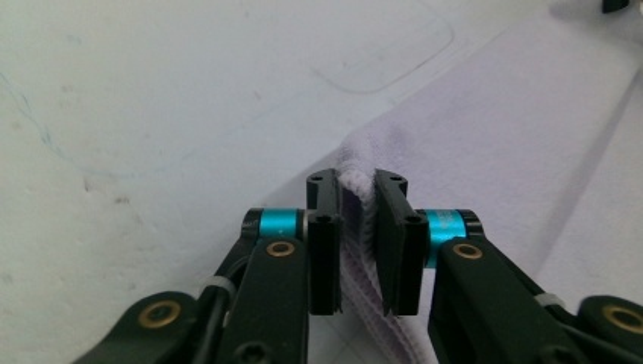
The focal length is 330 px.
Which is farther from the spot the photo was taken from, the surface at (580, 194) or the surface at (17, 237)? the surface at (580, 194)
does the surface at (78, 102) sit further than 10 inches away from the lens no
Say whether the surface at (608, 100) sits closer to the lens than the surface at (229, 202) does. no
For this image, determine the depth of the surface at (323, 43). Use inches. Roughly is fine. 9 inches
How far from the camera would you say the surface at (382, 219) is? Use inches. Roughly is fine. 4 inches
